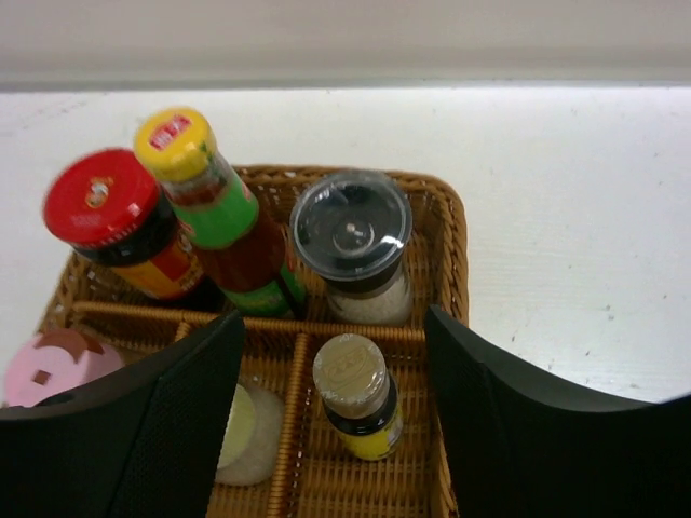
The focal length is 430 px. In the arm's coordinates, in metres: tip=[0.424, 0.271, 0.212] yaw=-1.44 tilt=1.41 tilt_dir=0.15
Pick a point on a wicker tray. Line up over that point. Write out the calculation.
Wicker tray: pixel (317, 480)
Where the gripper would land: (348, 356)
Error right in the picture ≈ -0.039 m
Error up in the picture ≈ -0.040 m
Picture right, in the arm's axes = (cos(yaw), sin(yaw)) = (cos(-1.44), sin(-1.44)) = (0.130, -0.991)
Picture up, in the arm's axes = (-sin(yaw), cos(yaw)) = (0.991, 0.130)
Move = error right · picture right + error up · picture up = -0.039 · (0.130, -0.991) + (-0.040) · (0.991, 0.130) = (-0.045, 0.033) m
Target = tip + move = (0.424, 0.271) + (-0.045, 0.033) = (0.379, 0.304) m
Distance to move = √((-0.045)² + 0.033²) = 0.056 m
Lined up to begin with (within 0.02 m)? 0.056 ≥ 0.02, so no
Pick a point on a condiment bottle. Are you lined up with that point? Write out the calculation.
Condiment bottle: pixel (239, 243)
Where the gripper would land: (348, 356)
Error right in the picture ≈ -0.057 m
Error up in the picture ≈ 0.064 m
Picture right, in the arm's axes = (cos(yaw), sin(yaw)) = (cos(-1.44), sin(-1.44)) = (0.130, -0.991)
Picture up, in the arm's axes = (-sin(yaw), cos(yaw)) = (0.991, 0.130)
Move = error right · picture right + error up · picture up = -0.057 · (0.130, -0.991) + 0.064 · (0.991, 0.130) = (0.056, 0.065) m
Target = tip + move = (0.424, 0.271) + (0.056, 0.065) = (0.480, 0.336) m
Distance to move = √(0.056² + 0.065²) = 0.086 m
Lined up (within 0.02 m)? 0.086 ≥ 0.02, so no
